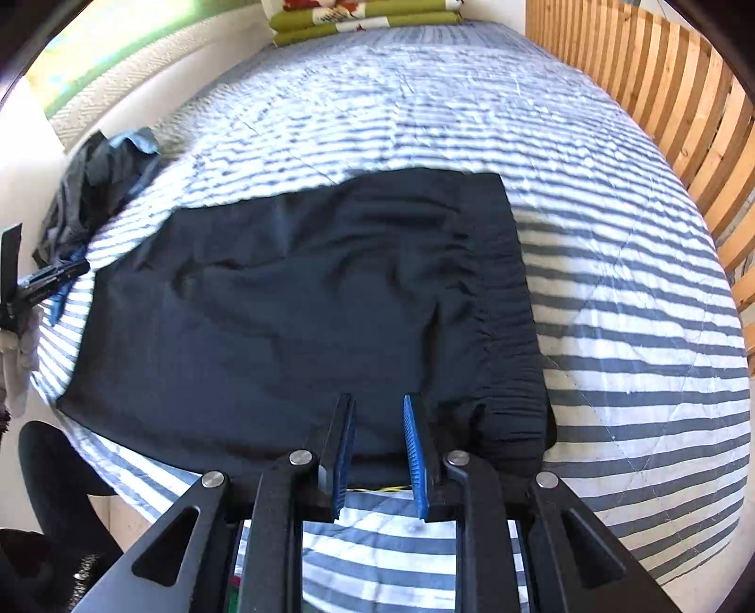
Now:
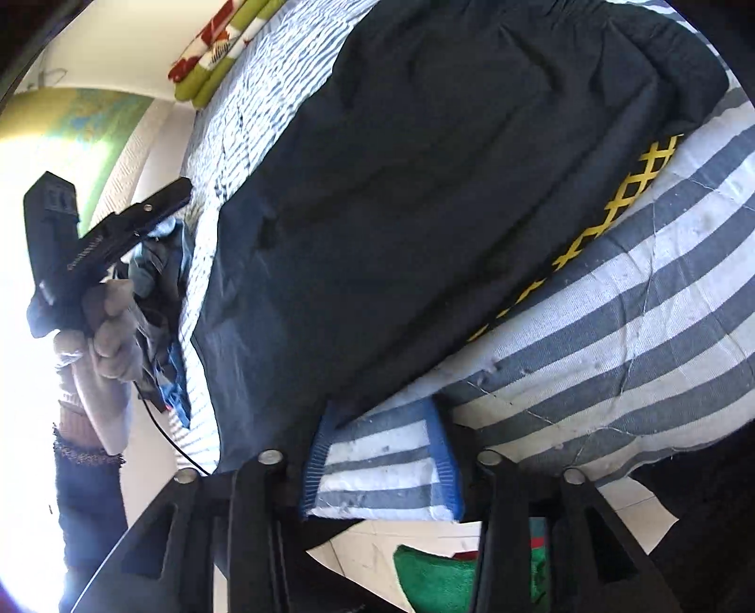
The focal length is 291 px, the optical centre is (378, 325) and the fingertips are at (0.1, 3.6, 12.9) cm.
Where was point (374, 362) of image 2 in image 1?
[177, 440]
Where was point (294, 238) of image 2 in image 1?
[190, 312]
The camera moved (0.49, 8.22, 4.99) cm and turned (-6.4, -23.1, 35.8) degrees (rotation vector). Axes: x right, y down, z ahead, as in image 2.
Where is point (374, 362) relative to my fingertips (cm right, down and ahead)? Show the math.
In image 1: (177, 440)
Lens distortion: too large to triangulate
Depth ~ 13.8 cm
Right of the camera = (x - centre x) * depth / focal length = (374 - 378) * 13.8 / 291 = -0.2 cm
Down from the camera = (y - centre y) * depth / focal length = (362 - 325) * 13.8 / 291 = 1.8 cm
Offset = (right, down, depth) - fingertips = (-0.2, 1.8, 13.8) - (0.1, 3.6, 12.9) = (-0.3, -1.8, 0.9) cm
If I closed now, would that point be between the fingertips? maybe
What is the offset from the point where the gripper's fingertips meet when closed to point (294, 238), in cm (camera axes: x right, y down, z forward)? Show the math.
In image 1: (190, 312)
Lens distortion: too large to triangulate
Depth ~ 17.9 cm
Right of the camera ~ -5.5 cm
Down from the camera ~ -5.6 cm
Offset = (right, down, depth) - fingertips = (-5.5, -5.6, 17.9) - (0.1, 3.6, 12.9) = (-5.6, -9.2, 5.0) cm
If I closed now, would that point be between the fingertips? no
